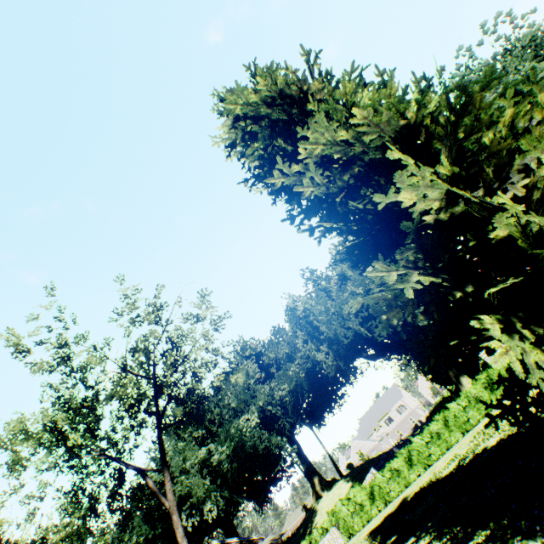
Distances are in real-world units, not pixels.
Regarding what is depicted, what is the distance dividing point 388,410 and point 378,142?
282 feet

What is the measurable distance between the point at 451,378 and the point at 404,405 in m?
50.3

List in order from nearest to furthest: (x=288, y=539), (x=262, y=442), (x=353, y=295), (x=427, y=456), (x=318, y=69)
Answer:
1. (x=318, y=69)
2. (x=427, y=456)
3. (x=353, y=295)
4. (x=262, y=442)
5. (x=288, y=539)

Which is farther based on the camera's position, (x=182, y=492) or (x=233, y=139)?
(x=182, y=492)

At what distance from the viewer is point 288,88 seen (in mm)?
10914

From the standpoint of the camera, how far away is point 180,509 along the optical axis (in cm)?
3147

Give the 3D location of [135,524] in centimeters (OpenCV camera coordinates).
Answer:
(-1702, 3145, 3394)

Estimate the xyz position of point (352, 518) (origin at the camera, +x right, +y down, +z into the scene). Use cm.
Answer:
(696, 2133, 2358)

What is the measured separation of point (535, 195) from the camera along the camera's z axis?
5445 millimetres

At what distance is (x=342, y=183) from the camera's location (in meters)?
9.16

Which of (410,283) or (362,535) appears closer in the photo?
(410,283)

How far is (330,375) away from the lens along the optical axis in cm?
3312

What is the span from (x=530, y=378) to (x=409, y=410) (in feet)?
277

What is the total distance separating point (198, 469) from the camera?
35.2m

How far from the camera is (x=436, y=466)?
760 inches

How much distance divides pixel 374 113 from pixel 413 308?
584cm

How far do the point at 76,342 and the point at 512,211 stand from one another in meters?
23.8

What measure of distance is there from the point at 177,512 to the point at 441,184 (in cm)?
2390

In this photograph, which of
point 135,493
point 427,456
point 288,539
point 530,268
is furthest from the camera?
point 288,539

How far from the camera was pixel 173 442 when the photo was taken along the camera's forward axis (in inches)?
1487

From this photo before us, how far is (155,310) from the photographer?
20641 millimetres

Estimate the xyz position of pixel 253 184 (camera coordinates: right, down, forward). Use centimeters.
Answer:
(-92, -437, 1365)
